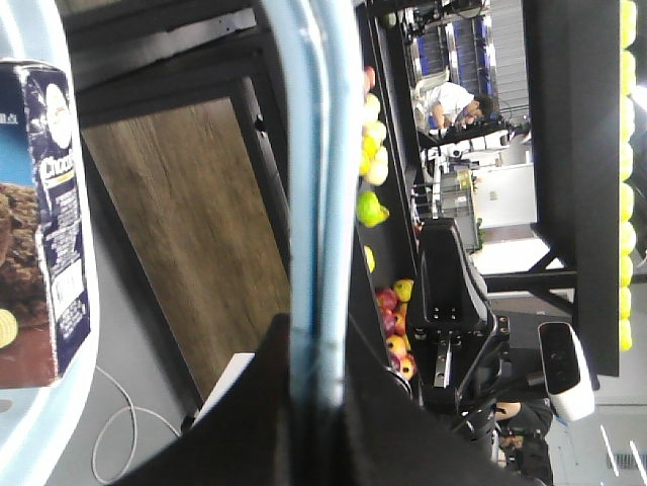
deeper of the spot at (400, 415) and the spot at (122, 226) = The spot at (122, 226).
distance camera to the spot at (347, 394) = 8.1 centimetres.
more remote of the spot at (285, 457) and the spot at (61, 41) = The spot at (61, 41).
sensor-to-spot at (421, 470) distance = 6.0 centimetres.
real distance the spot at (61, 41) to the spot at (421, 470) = 24.2 centimetres.
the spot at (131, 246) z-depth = 131.7 centimetres.
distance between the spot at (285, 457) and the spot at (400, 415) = 2.0 centimetres.
